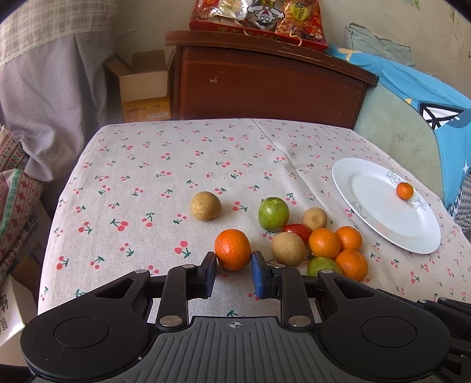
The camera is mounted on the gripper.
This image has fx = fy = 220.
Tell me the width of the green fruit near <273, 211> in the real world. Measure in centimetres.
I'd say 2.8 cm.

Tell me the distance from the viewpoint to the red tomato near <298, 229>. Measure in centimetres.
Looks like 19.1 cm.

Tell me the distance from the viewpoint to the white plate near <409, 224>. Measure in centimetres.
23.7 cm, roughly.

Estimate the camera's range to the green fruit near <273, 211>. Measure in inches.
Around 7.5 in.

